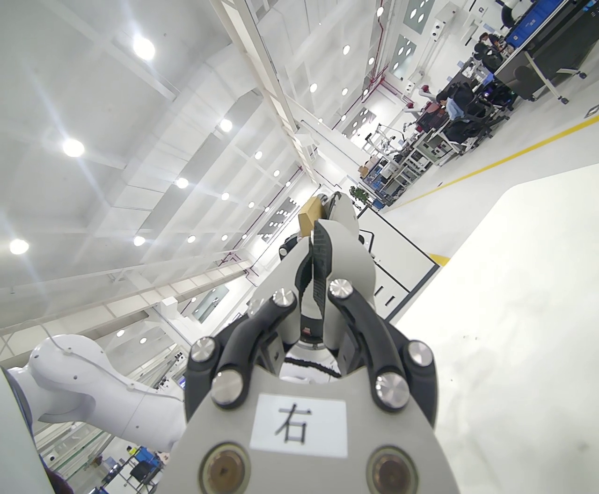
The distance between the lens and point (x=106, y=265) is 4.28 metres.
The distance between the lens and point (x=497, y=162) is 2.58 metres.
The distance between the lens and point (x=153, y=378) is 6.02 metres.
